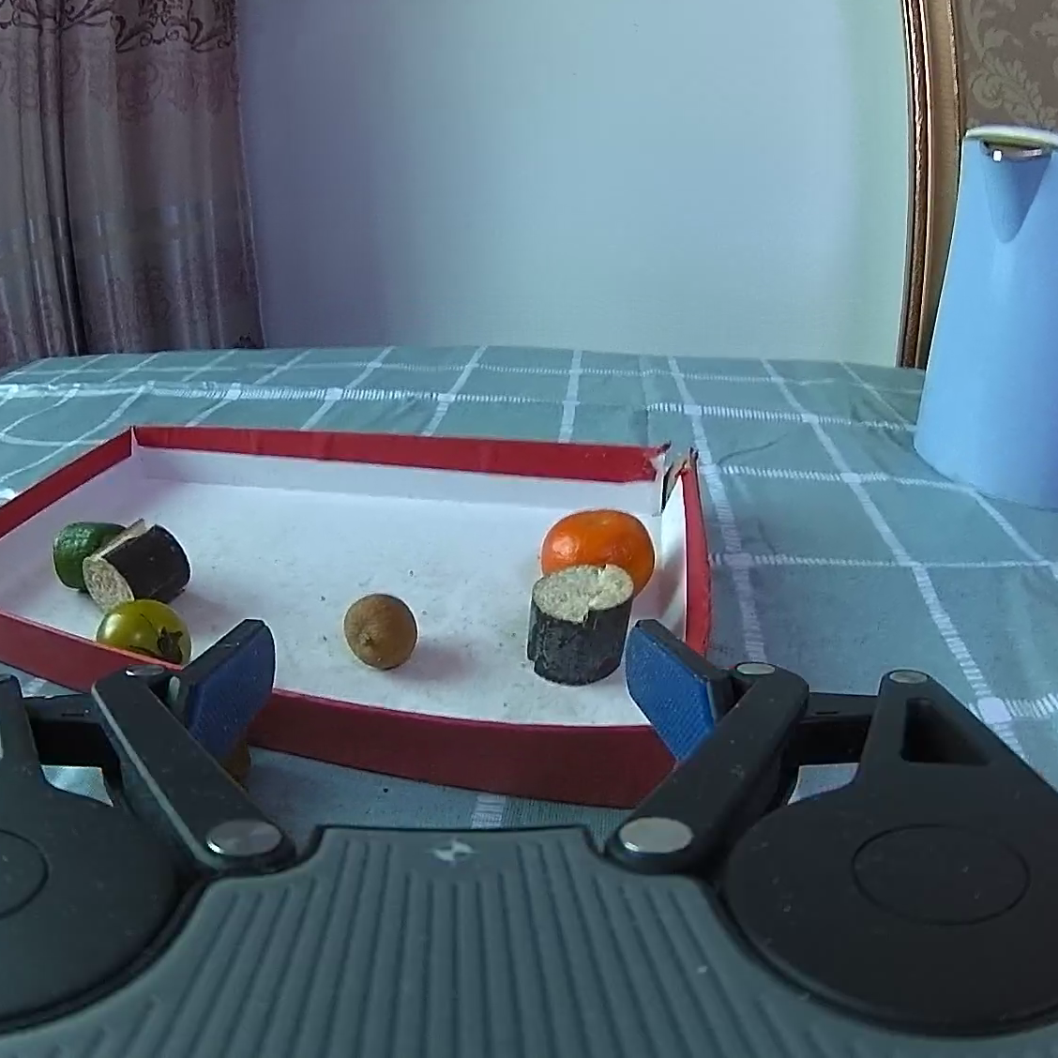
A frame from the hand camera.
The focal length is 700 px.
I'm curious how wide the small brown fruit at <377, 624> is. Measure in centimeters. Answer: 2.6
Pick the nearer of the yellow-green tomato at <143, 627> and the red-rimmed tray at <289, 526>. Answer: yellow-green tomato
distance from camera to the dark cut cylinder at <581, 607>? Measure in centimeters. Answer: 22.3
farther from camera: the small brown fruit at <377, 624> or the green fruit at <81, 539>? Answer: green fruit
